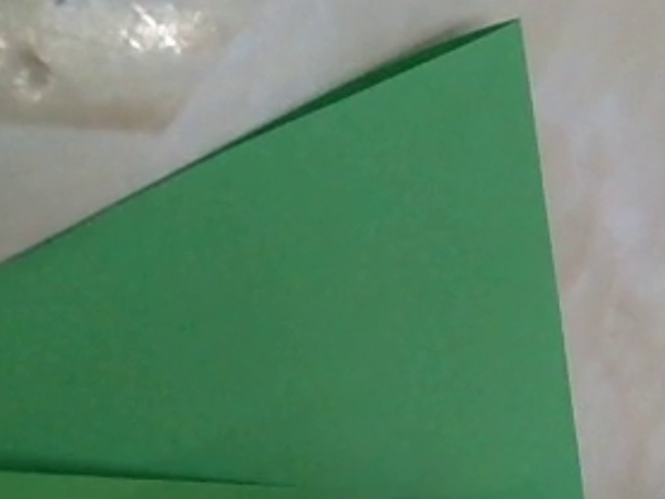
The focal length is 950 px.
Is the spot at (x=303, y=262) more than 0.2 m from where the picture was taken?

Nope.

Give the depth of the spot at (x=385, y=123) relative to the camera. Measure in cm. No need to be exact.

8

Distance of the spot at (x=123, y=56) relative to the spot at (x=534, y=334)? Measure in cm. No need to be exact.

6

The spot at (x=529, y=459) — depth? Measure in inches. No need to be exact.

4

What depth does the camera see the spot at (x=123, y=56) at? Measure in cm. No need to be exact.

7

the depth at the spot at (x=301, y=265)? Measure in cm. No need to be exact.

8

